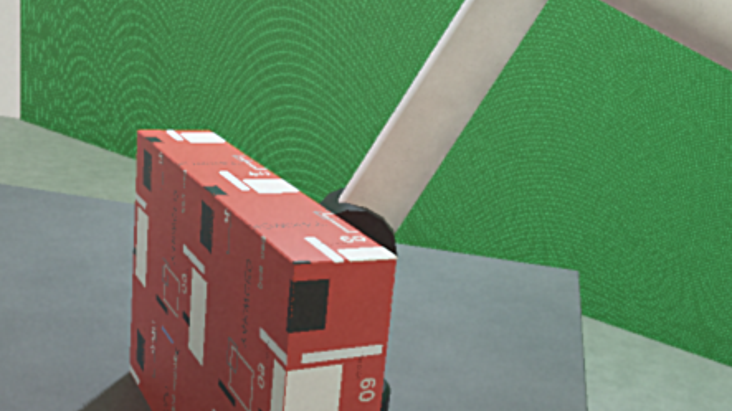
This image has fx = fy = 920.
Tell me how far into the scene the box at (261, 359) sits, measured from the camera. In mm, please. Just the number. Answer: 468
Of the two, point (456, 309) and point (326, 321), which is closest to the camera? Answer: point (326, 321)
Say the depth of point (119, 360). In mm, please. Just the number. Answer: 747
